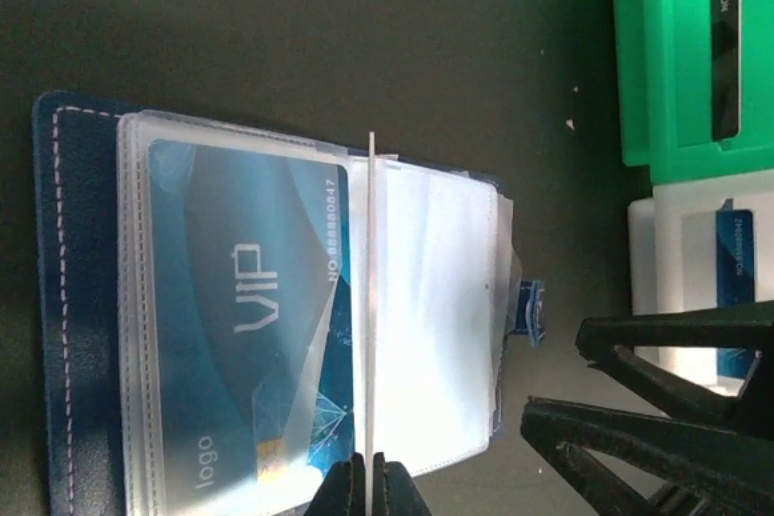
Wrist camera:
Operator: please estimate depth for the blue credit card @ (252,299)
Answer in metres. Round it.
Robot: 0.12 metres
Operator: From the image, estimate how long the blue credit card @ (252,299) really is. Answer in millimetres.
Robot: 77 millimetres
